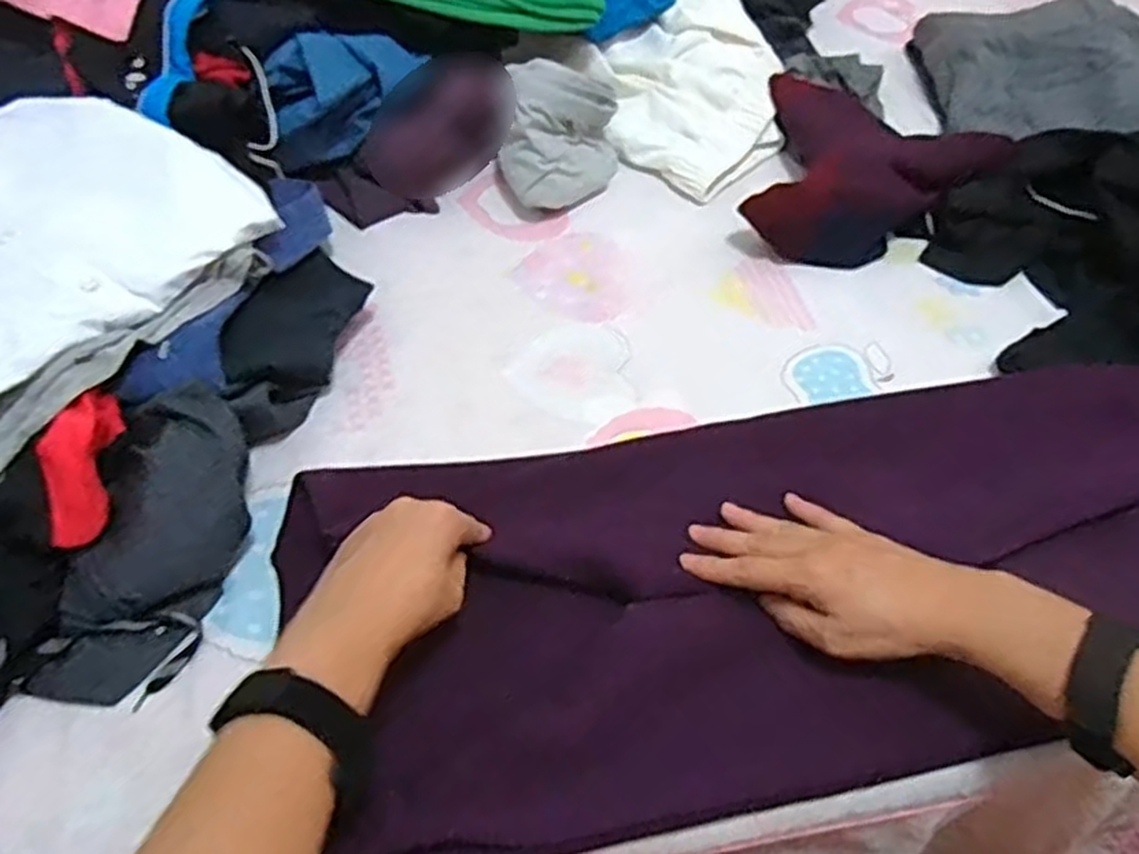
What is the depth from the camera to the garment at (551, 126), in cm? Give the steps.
Edges: (550, 58), (550, 213)
Physical size parallel to the image plane ~ 13.2 cm
Size in the image = 213 - 58 = 155 px
Focal length ~ 870 px
Depth = focal length * physical size / size in the image = 870 * 13.2 / 155 = 74.1 cm
